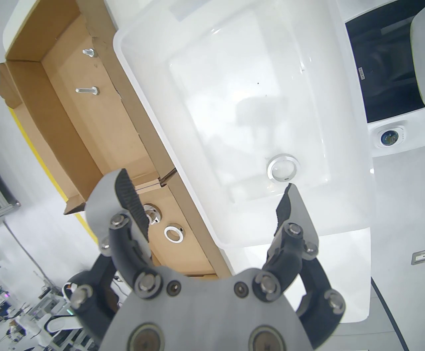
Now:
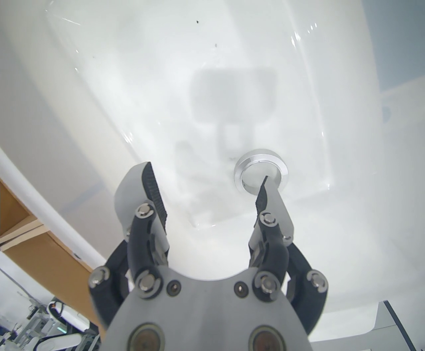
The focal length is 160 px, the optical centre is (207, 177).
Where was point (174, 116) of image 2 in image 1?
[234, 129]
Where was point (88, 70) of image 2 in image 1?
[188, 99]
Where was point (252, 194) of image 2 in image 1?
[278, 181]
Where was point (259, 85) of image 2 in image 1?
[287, 117]
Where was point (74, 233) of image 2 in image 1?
[189, 184]
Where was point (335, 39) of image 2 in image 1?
[332, 95]
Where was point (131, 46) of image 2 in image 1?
[217, 90]
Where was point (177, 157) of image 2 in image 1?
[231, 154]
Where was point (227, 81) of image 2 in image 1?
[269, 113]
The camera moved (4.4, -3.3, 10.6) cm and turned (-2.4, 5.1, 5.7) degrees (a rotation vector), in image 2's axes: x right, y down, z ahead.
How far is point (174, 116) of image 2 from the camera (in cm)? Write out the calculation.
In image 1: (234, 129)
Lens distortion: small
With the camera's turn undone = (234, 129) rotated by (2.4, -5.1, -5.7) degrees = (215, 120)
Disparity in x = 215 - 174 = 41 px
Pixels from centre = 215 - 207 = 8 px
Depth = (focal length * move right - pixels from centre * move ahead) / disparity = (160 * 4.4 - 8 * 10.6) / 41 = (704 - 84.8) / 41 = 619.2 / 41 = 15.1 cm
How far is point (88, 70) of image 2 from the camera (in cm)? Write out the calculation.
In image 1: (188, 99)
Lens distortion: too large to triangulate
Depth by eye: about 13.7 cm
